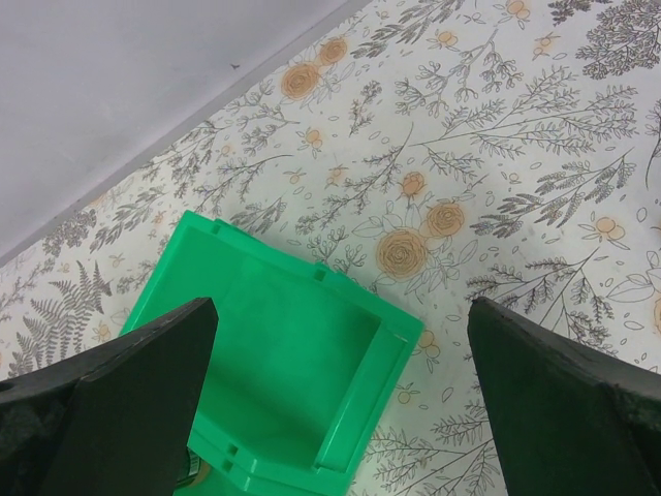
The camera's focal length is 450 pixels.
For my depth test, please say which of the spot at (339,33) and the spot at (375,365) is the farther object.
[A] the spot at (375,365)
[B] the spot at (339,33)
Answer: B
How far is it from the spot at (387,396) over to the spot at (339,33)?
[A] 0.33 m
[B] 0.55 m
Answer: A
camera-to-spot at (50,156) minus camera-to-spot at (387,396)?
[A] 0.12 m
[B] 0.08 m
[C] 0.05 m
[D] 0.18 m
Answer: D
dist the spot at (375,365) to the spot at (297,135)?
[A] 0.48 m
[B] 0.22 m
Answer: B
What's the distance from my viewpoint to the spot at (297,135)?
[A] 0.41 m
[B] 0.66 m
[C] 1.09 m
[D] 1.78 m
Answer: A
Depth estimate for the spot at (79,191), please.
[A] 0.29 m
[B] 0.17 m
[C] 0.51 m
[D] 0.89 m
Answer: C
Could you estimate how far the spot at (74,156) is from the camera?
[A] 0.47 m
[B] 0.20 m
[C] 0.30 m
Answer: A
